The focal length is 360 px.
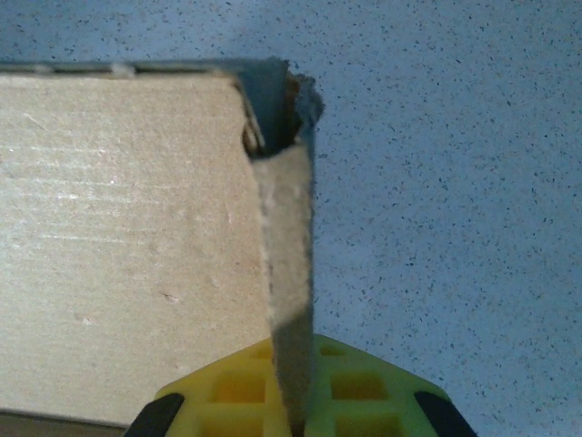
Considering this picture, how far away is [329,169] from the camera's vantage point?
0.26m

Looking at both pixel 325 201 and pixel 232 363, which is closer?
pixel 232 363

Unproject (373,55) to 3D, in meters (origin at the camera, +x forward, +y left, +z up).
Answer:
(0.290, -0.066, 0.136)

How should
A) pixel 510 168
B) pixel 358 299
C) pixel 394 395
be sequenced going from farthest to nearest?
pixel 510 168 > pixel 358 299 > pixel 394 395

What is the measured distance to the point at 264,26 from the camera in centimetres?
27.5

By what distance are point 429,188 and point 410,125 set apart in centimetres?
5.4

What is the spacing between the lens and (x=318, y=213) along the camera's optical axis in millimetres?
255

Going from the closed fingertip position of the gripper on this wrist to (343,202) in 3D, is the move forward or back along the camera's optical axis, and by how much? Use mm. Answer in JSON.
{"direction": "forward", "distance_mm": 168}

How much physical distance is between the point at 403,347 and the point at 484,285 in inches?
3.26

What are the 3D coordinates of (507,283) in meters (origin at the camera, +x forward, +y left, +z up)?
(0.276, -0.169, -0.048)

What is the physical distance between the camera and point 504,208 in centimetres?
28.8

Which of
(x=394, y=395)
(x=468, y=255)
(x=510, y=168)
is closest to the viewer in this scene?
(x=394, y=395)

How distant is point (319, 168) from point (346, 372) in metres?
0.20

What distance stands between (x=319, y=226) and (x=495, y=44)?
0.792 feet

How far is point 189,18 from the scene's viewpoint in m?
0.26

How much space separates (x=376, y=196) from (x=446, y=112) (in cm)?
10.1

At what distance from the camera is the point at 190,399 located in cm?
6.1

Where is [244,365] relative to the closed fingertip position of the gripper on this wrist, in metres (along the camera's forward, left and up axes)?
(-0.020, 0.011, 0.005)

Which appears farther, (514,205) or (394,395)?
(514,205)

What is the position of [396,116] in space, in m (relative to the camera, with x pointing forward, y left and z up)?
(0.283, -0.083, 0.085)

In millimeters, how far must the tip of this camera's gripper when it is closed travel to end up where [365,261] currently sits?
170

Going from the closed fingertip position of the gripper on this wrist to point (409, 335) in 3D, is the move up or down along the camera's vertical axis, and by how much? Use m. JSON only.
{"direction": "down", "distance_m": 0.046}

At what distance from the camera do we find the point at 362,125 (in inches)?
10.86

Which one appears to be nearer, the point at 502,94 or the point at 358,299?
the point at 358,299

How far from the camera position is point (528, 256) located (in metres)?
0.28

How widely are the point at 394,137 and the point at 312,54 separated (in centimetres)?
9.2

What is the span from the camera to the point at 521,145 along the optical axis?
304 millimetres
